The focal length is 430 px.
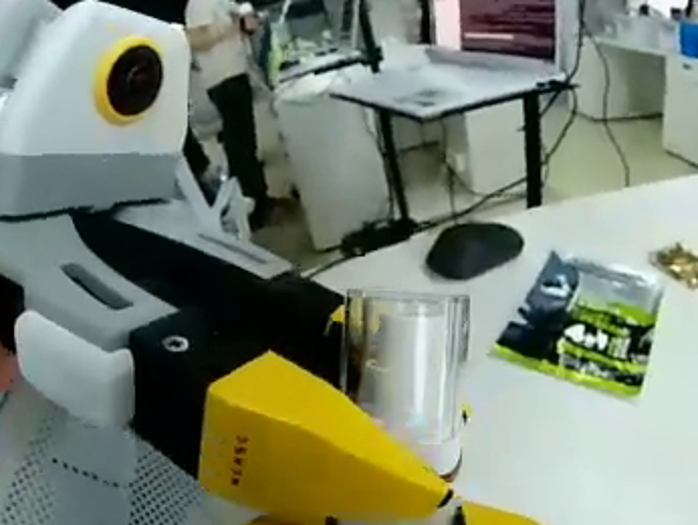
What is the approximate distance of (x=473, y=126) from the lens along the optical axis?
5.802 ft

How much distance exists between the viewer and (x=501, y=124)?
180.2 centimetres

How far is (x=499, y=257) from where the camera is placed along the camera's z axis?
0.387m

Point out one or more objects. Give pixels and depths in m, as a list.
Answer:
- dark mouse (471, 247): 0.392 m
- green packet (584, 322): 0.294 m

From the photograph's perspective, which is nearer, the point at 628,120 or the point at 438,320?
the point at 438,320

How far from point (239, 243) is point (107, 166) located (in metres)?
0.053

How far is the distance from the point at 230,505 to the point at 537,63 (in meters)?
0.643

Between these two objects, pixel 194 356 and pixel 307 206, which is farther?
pixel 307 206

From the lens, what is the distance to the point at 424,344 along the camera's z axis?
0.088m

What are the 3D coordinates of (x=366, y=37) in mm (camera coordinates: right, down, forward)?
(40, -754, 1284)

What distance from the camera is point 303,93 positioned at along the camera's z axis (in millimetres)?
1554

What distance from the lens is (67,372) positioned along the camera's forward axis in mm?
72

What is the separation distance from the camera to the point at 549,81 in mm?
513

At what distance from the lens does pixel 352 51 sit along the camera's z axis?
49.10 inches

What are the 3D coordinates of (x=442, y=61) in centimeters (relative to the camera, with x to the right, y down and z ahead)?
(16.3, -37.6, 71.6)

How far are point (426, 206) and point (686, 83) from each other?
6.007ft

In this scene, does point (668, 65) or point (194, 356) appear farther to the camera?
point (668, 65)

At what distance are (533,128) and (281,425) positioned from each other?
2.612ft
